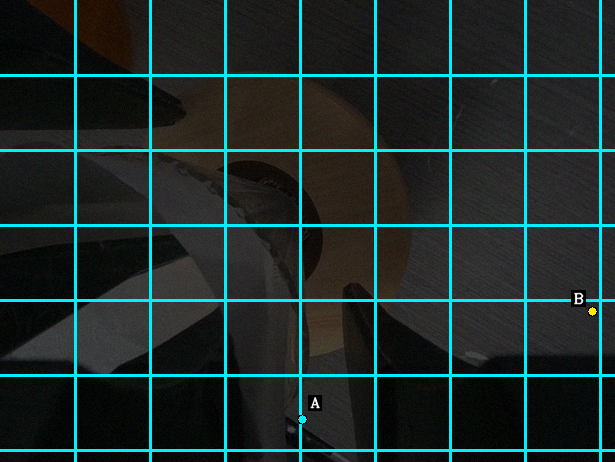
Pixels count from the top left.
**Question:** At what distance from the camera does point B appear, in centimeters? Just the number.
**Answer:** 23.1

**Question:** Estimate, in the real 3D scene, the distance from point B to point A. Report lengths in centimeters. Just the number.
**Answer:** 22.7

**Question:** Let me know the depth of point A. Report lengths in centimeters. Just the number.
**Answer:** 34.6

